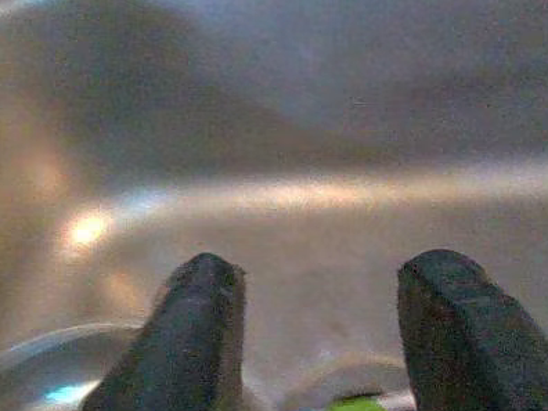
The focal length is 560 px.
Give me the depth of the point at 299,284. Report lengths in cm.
Roughly 28.3 cm from the viewpoint.

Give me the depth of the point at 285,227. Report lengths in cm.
Roughly 30.5 cm from the viewpoint.

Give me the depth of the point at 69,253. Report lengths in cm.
Roughly 29.4 cm from the viewpoint.

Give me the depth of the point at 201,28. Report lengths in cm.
Roughly 24.9 cm from the viewpoint.

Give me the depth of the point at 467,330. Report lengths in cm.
Roughly 7.1 cm from the viewpoint.

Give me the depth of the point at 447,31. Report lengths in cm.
Roughly 23.5 cm from the viewpoint.

